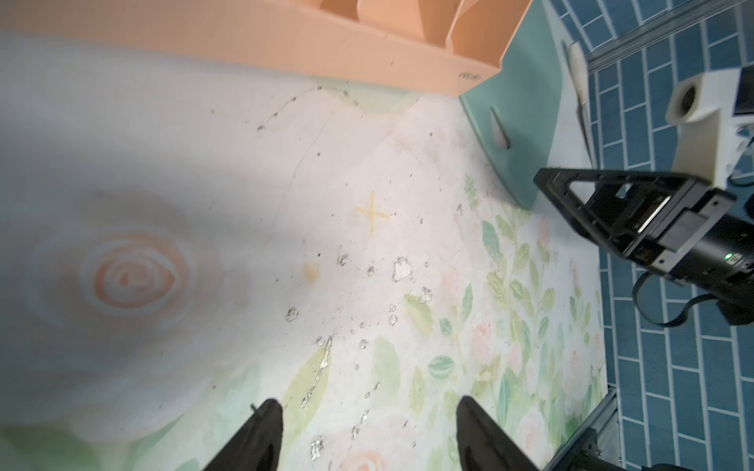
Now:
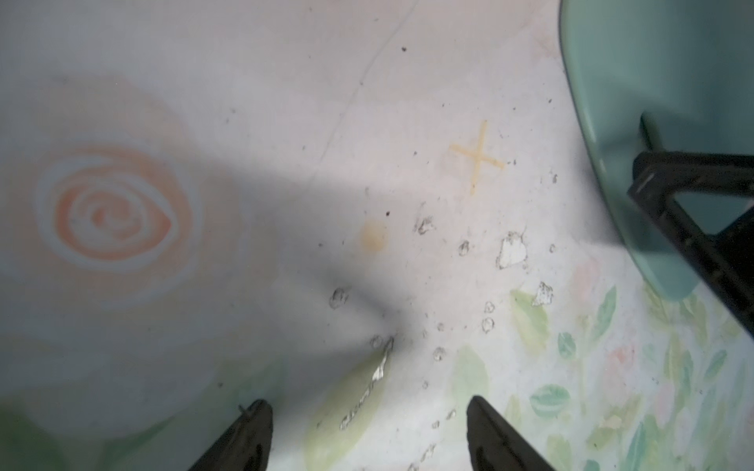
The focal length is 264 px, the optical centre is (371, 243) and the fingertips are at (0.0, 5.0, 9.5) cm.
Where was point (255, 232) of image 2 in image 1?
[232, 277]
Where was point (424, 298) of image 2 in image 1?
[349, 307]
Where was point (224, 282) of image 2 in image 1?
[213, 313]
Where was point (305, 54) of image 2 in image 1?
[258, 163]
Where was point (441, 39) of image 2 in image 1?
[341, 146]
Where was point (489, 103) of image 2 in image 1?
[374, 180]
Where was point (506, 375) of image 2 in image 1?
[410, 353]
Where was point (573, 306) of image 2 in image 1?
[446, 300]
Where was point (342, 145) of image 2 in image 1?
[285, 215]
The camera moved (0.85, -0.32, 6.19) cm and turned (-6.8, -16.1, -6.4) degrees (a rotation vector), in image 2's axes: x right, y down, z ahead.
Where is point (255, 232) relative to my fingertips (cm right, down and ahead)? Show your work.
Same point in image 1: (232, 277)
Lens distortion: small
With the camera's turn undone = (232, 277) rotated by (6.8, 16.1, 6.4) degrees = (316, 233)
Parallax in x = 316 - 255 = 61 px
Pixels from centre = 316 - 371 = -55 px
Depth = (focal length × move right - pixels from centre × move ahead) / parallax = (264 × 0.85 - (-55) × 6.19) / 61 = (224.4 - (-340.45)) / 61 = 564.85 / 61 = 9.3 cm
Right of the camera = (x - centre x) × depth / focal length = (255 - 371) × 9.3 / 264 = -4.1 cm
Down from the camera = (y - centre y) × depth / focal length = (232 - 243) × 9.3 / 264 = -0.4 cm
From the fingertips = (right, down, depth) - fingertips = (-4.1, -0.4, 9.3) - (0.0, 5.0, 9.5) = (-4.1, -5.4, -0.2) cm
Between the fingers? no
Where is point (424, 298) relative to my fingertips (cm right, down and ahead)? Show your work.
Same point in image 1: (349, 307)
Lens distortion: small, but non-square pixels can throw off triangulation
Depth by eye ≈ 11.8 cm
Right of the camera ≈ 2.4 cm
Down from the camera ≈ 2.3 cm
From the fingertips = (right, down, depth) - fingertips = (2.4, 2.3, 11.8) - (0.0, 5.0, 9.5) = (2.4, -2.7, 2.3) cm
Between the fingers? no
